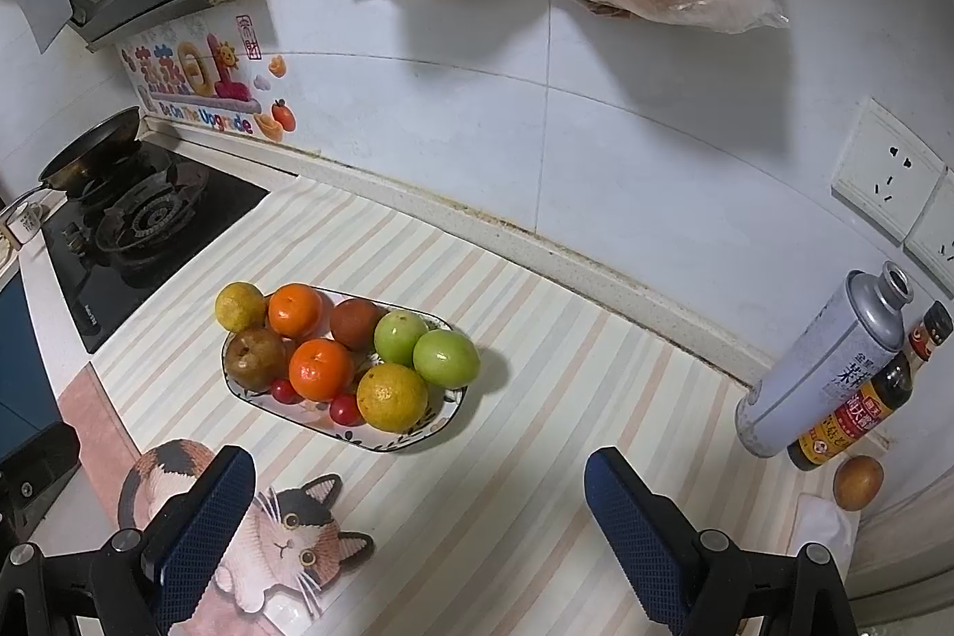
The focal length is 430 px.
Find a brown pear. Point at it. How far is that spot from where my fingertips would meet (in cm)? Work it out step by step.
Where the fingertips would meet: pixel (421, 449), depth ≈ 12.9 cm
Brown pear: pixel (253, 357), depth ≈ 38.9 cm
Forward = object depth − fingertip depth = 38.9 − 12.9 = 26.0 cm
Right of the fingertips ≈ -16.0 cm
Down from the fingertips ≈ -1.3 cm
Distance = √(forward² + right² + down²) = √(26.0² + (-16.0)² + (-1.3)²) = 30.6 cm
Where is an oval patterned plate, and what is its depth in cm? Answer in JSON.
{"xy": [427, 431], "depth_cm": 37.0}
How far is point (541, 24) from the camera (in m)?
0.273
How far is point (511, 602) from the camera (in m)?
0.295
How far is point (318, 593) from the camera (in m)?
0.313
